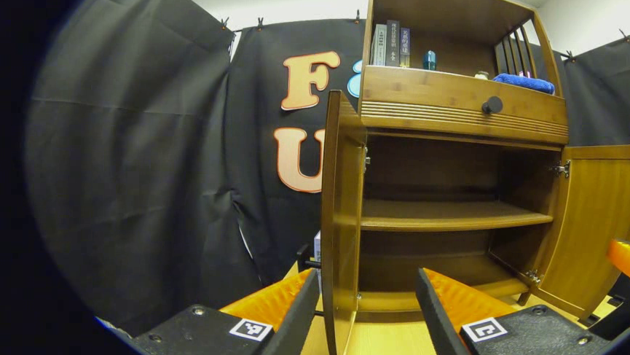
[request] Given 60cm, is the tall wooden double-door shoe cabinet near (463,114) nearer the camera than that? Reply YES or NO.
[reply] YES
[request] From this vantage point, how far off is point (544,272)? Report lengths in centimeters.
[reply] 37.0cm
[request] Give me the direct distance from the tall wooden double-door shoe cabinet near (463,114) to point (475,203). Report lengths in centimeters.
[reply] 45.8cm
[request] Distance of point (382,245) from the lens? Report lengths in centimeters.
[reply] 85.8cm
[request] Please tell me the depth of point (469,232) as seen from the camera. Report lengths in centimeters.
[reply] 77.1cm
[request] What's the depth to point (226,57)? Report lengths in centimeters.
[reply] 105.4cm
